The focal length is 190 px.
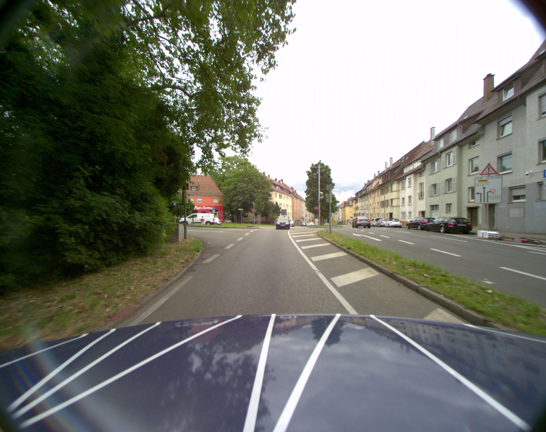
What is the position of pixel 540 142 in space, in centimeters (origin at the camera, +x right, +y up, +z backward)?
(1751, 493, -1258)

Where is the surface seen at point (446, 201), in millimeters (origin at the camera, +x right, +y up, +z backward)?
(20324, 1982, -22621)

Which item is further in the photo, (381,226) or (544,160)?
(381,226)

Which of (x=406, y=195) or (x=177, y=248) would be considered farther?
(x=406, y=195)

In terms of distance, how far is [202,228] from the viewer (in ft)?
73.4

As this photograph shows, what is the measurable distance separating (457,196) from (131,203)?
2835cm

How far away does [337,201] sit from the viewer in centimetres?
4142

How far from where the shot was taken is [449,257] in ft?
25.0

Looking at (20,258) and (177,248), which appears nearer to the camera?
(20,258)

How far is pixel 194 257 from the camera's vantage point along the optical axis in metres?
7.79

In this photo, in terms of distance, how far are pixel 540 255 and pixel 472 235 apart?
9.46m

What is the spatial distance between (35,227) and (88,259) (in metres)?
1.21

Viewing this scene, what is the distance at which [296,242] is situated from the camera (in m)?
12.8

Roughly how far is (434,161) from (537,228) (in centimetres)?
1566

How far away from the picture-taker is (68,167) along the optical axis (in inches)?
149

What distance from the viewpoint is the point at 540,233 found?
1255cm

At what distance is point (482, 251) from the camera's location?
867cm

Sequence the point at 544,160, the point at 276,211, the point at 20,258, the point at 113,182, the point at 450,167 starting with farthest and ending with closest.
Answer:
the point at 276,211, the point at 450,167, the point at 544,160, the point at 113,182, the point at 20,258

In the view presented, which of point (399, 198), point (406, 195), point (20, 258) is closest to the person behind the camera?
point (20, 258)

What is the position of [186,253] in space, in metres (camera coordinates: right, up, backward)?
(-3.61, -1.46, -7.94)

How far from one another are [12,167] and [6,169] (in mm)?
403

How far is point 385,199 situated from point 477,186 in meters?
33.3

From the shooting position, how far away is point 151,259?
694 centimetres
